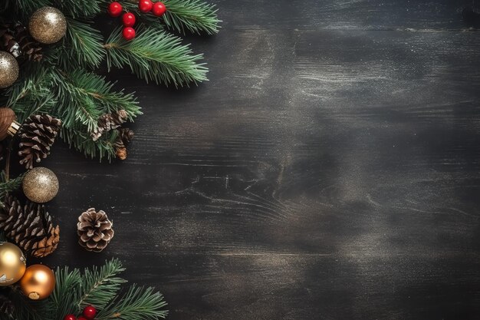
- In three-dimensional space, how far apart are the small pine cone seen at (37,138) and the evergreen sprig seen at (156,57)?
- roughly 16 cm
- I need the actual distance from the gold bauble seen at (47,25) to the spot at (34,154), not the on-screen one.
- ~14 cm
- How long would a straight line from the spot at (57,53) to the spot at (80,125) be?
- They're about 8 cm apart.
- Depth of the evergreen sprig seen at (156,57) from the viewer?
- It's about 101 cm away.
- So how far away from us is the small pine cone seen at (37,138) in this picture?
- Estimated at 98 cm.
